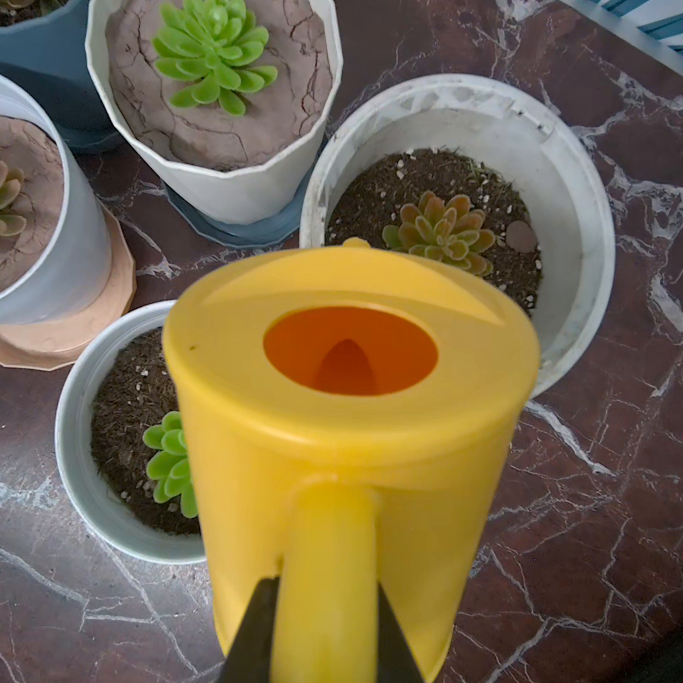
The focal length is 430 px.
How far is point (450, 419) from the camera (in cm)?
7.9
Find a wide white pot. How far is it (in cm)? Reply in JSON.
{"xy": [571, 202], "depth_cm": 23.7}
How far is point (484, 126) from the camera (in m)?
0.242
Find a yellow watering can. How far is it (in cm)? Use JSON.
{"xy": [349, 412], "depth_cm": 7.9}
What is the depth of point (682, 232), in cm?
39.0
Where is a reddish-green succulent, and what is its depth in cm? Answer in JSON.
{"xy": [443, 232], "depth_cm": 24.5}
